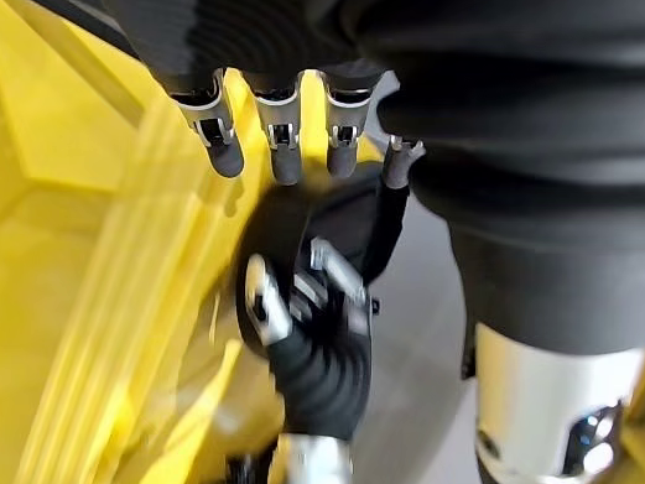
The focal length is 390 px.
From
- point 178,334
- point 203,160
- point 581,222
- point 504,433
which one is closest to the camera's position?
point 581,222

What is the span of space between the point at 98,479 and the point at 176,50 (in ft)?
0.844

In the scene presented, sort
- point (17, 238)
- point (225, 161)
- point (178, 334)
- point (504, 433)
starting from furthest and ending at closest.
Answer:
point (17, 238), point (178, 334), point (225, 161), point (504, 433)

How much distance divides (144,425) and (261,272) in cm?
14.0

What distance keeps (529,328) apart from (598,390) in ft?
0.049

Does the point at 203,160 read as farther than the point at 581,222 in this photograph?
Yes

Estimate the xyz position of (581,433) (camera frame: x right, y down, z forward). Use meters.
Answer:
(0.044, 0.033, 0.067)

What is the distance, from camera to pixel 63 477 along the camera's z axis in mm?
217

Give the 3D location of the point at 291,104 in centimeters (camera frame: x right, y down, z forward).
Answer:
(-1.2, -5.1, 14.5)

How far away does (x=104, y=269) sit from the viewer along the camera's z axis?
0.675 ft

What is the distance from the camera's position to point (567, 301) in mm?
57

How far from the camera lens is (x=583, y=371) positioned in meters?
0.062

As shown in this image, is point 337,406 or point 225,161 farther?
point 337,406

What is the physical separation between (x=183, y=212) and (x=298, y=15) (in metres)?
0.146

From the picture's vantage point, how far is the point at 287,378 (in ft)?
0.648

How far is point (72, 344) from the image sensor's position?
0.211 m

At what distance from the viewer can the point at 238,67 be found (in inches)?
3.66

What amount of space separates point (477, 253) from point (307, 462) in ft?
0.609

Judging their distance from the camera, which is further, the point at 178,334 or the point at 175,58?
the point at 178,334

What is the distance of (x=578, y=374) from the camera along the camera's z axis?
0.204ft

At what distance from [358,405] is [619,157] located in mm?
195

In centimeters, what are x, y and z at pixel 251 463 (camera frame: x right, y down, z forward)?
(-4.1, 12.9, 22.0)

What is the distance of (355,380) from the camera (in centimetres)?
21.4
